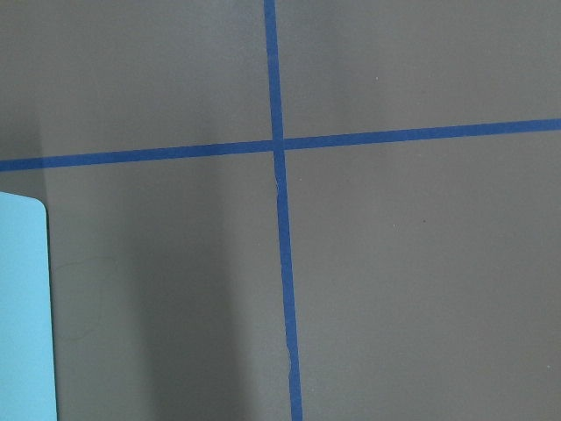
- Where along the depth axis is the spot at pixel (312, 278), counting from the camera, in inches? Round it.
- 14 inches
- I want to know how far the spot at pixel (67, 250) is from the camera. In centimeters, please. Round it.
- 37 centimeters
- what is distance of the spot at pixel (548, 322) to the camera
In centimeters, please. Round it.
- 36 centimeters
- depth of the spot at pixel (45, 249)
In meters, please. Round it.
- 0.36 meters
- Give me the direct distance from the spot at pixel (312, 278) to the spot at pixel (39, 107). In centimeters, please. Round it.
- 29 centimeters
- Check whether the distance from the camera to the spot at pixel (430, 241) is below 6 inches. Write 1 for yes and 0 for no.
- 0
